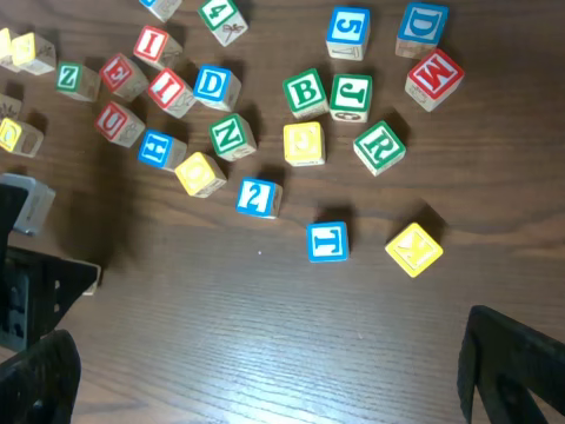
lateral move to align with the wooden block at x=434, y=77 (millimetres) = right 132
sideways offset of the yellow cube at x=414, y=249 from fingertips (millimetres) = right 116
end effector approach offset of the yellow-faced wooden cube at x=304, y=134 (millimetres) = 239
